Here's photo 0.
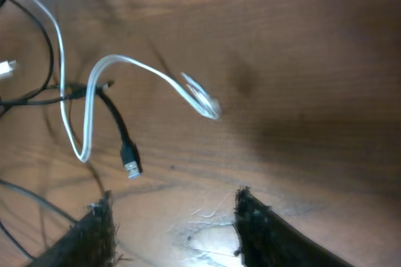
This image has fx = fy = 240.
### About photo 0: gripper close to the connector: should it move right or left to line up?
left

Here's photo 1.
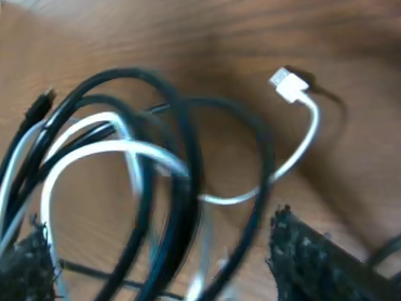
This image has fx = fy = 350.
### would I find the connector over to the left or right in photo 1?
right

